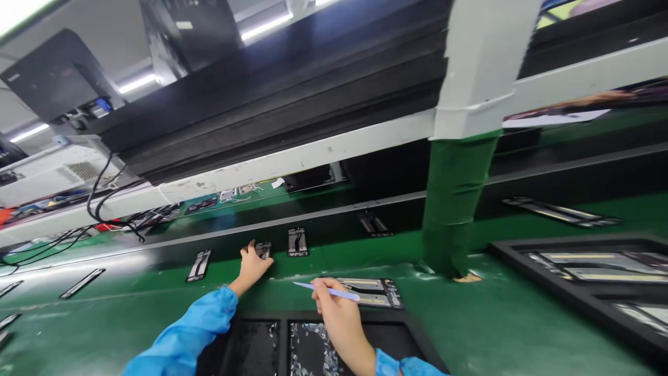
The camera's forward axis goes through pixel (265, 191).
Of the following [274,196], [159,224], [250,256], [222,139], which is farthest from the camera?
[159,224]

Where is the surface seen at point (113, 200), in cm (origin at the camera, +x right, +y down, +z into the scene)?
(-30.8, 2.5, 33.7)

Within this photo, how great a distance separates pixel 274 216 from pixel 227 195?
438mm

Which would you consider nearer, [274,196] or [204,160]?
[204,160]

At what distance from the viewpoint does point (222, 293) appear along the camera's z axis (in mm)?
396

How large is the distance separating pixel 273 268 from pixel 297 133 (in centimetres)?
54.3

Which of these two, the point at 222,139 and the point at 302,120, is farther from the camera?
the point at 222,139

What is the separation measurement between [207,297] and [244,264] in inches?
5.65

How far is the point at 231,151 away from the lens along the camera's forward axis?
0.28m

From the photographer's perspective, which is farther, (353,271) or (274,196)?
(274,196)

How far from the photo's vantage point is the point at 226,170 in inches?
11.25

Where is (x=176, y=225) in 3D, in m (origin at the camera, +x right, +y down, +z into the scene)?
(-0.677, 0.352, 1.268)

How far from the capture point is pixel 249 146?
27.0cm

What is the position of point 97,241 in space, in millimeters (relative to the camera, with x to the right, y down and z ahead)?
(-1490, 590, 1478)

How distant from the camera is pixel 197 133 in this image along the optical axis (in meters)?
0.26

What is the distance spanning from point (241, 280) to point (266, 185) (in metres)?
0.90

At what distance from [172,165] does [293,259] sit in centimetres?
51.4

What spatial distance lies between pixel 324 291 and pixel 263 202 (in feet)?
2.50

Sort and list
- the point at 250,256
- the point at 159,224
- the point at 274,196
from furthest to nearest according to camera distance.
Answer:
the point at 159,224 > the point at 274,196 > the point at 250,256

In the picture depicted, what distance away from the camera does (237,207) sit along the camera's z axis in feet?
3.64

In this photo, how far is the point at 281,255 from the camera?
0.58 m

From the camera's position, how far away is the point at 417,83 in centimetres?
20.1

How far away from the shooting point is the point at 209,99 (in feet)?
0.75
